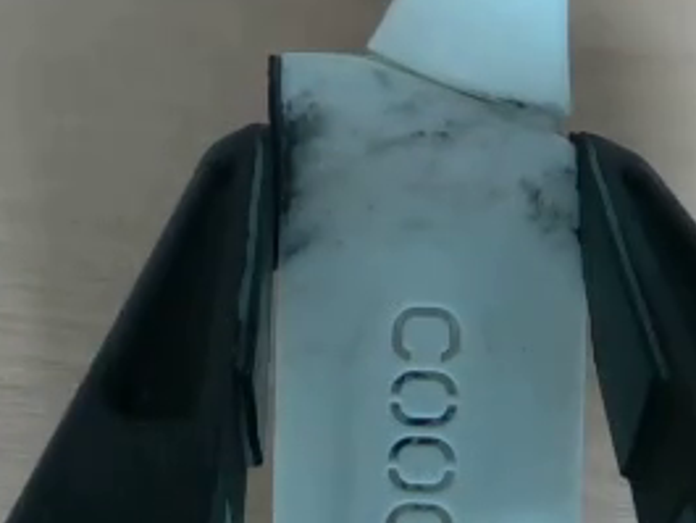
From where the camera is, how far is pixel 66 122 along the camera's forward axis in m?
0.17

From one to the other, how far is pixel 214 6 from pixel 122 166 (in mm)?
38

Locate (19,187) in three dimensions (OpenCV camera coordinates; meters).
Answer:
(-0.065, -0.015, 0.169)

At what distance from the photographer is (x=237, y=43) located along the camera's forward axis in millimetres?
172

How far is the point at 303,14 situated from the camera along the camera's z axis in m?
0.17

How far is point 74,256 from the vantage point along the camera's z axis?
0.552 feet

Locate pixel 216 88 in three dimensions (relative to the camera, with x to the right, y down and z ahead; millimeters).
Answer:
(-27, -35, 171)

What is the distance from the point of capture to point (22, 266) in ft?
0.55

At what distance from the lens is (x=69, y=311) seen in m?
0.17

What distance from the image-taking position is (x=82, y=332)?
0.550 ft

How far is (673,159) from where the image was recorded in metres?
0.17

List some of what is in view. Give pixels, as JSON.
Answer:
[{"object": "marbled blade", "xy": [429, 248]}]
